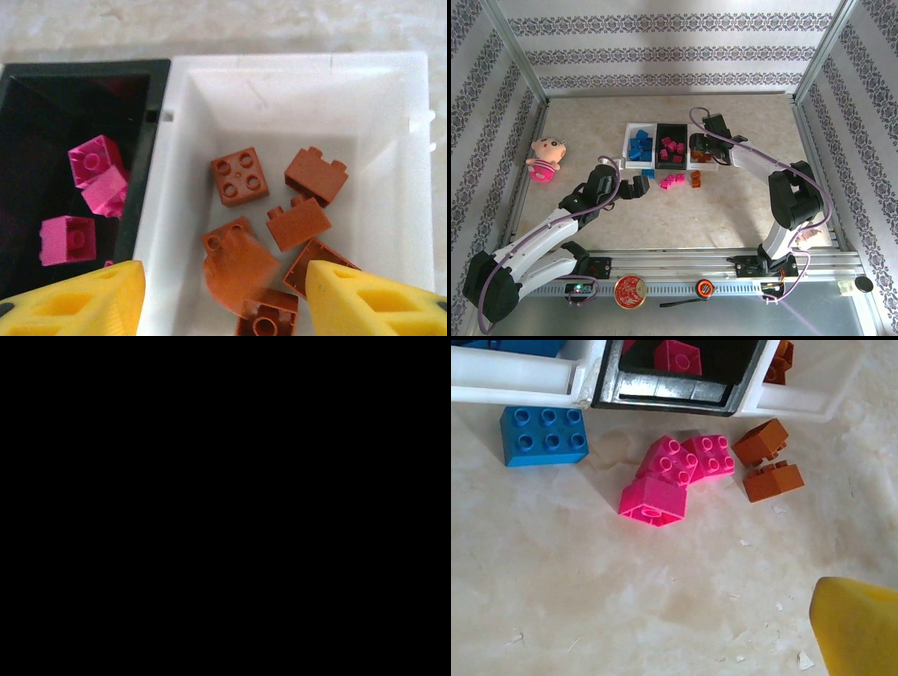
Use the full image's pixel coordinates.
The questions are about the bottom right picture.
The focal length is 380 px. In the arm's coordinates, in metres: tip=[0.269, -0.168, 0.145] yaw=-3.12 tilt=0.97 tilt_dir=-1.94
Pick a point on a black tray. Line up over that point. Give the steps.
Black tray: pixel (664, 393)
Spot straight below the gripper: (503, 608)
Error right in the image ≈ 0.081 m
Error up in the image ≈ 0.135 m
Image right, in the arm's axes = (cos(yaw), sin(yaw)) = (cos(-3.12), sin(-3.12)) = (-1.000, -0.022)
Image up, in the arm's axes = (-sin(yaw), cos(yaw)) = (0.022, -1.000)
Move = error right × image right + error up × image up = 0.081 × (-1.000, -0.022) + 0.135 × (0.022, -1.000) = (-0.078, -0.137) m
Target = tip + move = (0.269, -0.168) + (-0.078, -0.137) = (0.191, -0.305) m
Distance to move = √((-0.078)² + (-0.137)²) = 0.158 m
Lined up already (within 0.02 m)? 0.158 ≥ 0.02, so no
